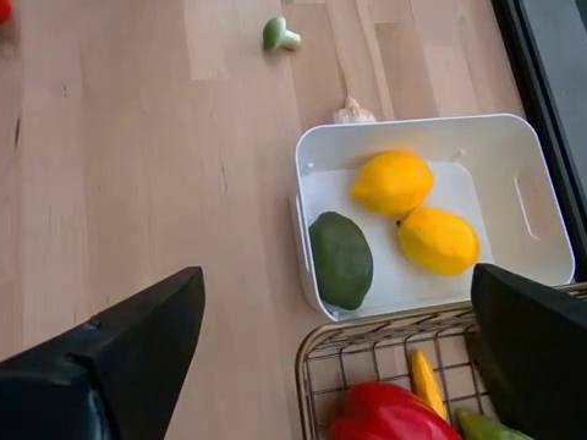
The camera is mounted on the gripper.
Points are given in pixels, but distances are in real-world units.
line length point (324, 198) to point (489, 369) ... 19.8cm.
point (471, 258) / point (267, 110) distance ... 21.8cm.
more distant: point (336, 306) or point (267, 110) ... Point (267, 110).
